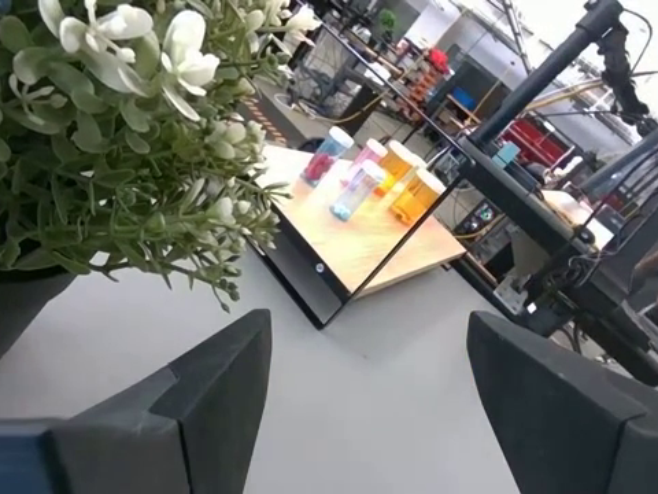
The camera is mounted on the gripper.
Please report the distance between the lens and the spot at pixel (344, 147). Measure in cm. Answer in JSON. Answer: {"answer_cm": 46.6}
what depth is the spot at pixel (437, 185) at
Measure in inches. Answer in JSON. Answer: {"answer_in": 22.9}
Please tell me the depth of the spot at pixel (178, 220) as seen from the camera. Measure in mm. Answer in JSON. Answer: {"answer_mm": 124}
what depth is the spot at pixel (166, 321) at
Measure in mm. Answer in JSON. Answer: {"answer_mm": 256}
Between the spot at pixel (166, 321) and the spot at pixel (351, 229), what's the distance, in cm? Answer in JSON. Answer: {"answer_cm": 23.2}
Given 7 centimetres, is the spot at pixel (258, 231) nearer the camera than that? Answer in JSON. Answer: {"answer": false}
